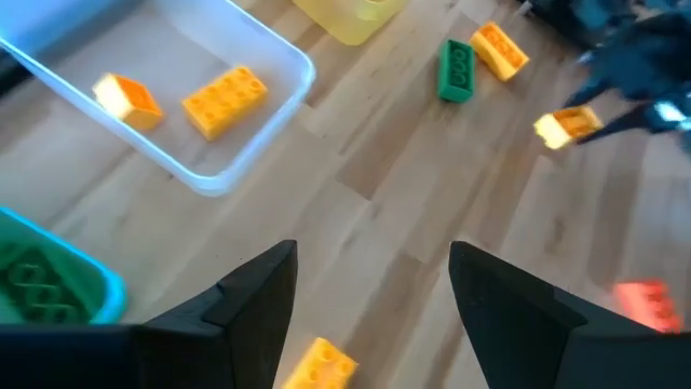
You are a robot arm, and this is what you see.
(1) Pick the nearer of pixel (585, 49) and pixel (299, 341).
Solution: pixel (299, 341)
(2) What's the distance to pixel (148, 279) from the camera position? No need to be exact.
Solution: about 25 cm
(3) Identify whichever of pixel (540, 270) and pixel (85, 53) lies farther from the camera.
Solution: pixel (540, 270)
